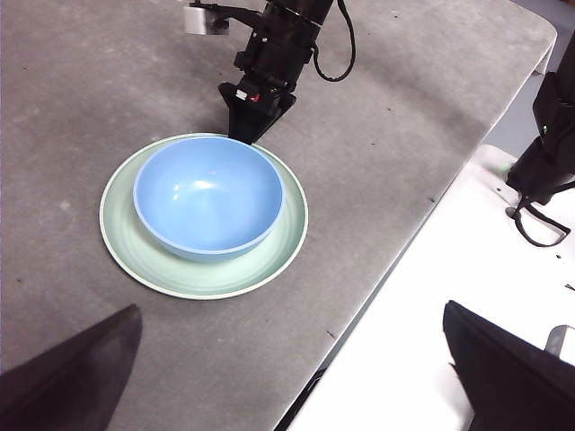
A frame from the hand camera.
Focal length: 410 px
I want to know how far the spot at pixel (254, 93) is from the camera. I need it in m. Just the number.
0.429
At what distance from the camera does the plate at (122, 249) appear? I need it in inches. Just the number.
15.1
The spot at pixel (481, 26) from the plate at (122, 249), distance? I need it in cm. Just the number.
75.1
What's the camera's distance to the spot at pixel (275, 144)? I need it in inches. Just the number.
19.8
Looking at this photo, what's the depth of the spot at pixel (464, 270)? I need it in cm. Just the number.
44.1
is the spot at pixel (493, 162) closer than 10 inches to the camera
No.
